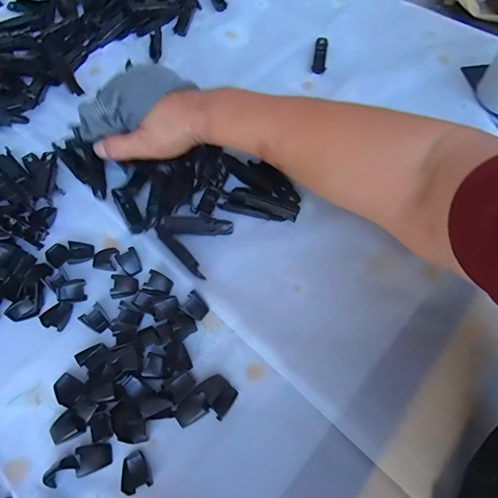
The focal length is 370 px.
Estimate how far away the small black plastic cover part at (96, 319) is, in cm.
30.7
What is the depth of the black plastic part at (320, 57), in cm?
45.7
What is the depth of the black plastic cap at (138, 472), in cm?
25.7
